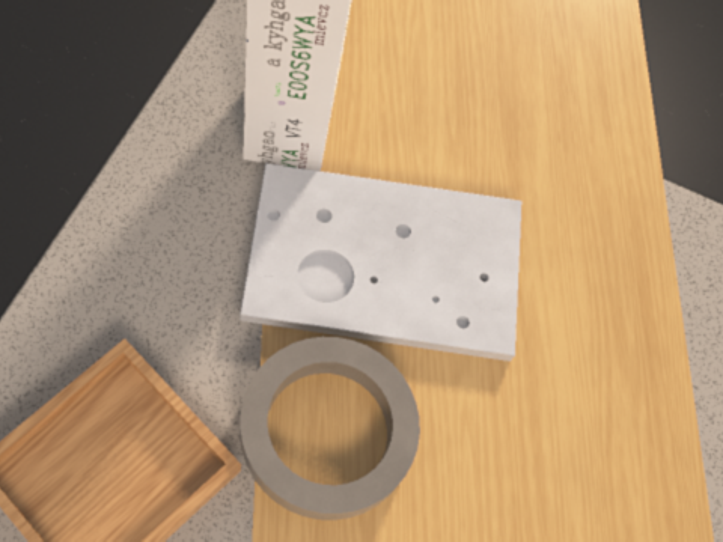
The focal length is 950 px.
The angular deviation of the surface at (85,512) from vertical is 90 degrees.
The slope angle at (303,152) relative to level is 90 degrees.
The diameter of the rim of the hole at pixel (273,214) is 0.9 centimeters.
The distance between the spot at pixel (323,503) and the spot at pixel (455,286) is 17.0 centimeters.
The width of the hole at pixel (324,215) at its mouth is 1.1 centimeters.
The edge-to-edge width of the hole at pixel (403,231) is 1.1 centimeters.
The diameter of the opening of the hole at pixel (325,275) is 3.8 centimeters.
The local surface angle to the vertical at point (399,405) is 89 degrees.
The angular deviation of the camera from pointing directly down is 25 degrees.
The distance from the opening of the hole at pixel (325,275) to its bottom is 0.5 centimeters.
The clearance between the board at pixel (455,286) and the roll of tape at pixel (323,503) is 1.0 centimeters.
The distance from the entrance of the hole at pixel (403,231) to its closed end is 0.4 centimeters.
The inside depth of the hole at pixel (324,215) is 0.4 centimeters.
